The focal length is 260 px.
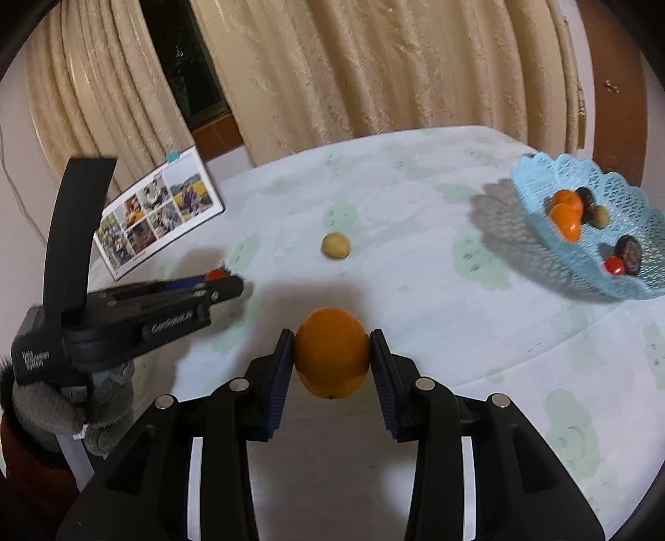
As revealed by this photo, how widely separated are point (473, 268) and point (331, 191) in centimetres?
23.8

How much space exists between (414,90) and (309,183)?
0.447 m

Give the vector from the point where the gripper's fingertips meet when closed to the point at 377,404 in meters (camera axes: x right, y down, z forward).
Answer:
(0.027, 0.041, 0.006)

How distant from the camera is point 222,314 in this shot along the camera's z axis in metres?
0.232

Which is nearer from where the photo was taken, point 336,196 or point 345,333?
point 345,333

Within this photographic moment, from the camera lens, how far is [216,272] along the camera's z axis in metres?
0.194

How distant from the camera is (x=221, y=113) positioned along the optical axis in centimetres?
67.6

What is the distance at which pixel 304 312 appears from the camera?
20.5 cm

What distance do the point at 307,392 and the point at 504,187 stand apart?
0.318 meters

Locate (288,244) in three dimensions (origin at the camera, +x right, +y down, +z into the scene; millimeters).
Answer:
(-48, -32, 286)

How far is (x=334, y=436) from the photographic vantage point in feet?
0.417

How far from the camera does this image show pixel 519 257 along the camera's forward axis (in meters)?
0.176

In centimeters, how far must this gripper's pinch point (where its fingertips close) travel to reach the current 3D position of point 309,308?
8.0

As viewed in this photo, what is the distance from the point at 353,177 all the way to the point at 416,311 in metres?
0.266

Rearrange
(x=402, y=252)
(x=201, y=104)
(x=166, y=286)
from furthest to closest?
(x=201, y=104)
(x=402, y=252)
(x=166, y=286)

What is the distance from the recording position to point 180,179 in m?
0.390

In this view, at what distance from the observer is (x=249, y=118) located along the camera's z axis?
22.75 inches

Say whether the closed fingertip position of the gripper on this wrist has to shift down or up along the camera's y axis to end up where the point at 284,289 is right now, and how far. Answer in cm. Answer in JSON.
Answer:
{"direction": "up", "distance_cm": 2.2}

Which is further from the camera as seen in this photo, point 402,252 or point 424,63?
point 424,63

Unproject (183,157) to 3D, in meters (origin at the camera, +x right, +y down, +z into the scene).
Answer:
(-0.270, -0.213, 0.378)

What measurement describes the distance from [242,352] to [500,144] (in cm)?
52.4

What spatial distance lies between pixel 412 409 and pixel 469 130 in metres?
0.569

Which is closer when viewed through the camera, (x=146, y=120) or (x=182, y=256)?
(x=182, y=256)

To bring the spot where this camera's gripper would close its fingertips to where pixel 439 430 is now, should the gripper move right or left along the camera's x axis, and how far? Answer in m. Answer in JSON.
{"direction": "right", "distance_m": 0.028}

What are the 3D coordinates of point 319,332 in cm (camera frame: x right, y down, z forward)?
(-0.5, 2.6, 10.9)

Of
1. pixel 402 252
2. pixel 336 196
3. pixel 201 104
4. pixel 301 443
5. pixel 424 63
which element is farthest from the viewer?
pixel 201 104

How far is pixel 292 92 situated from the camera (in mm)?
534
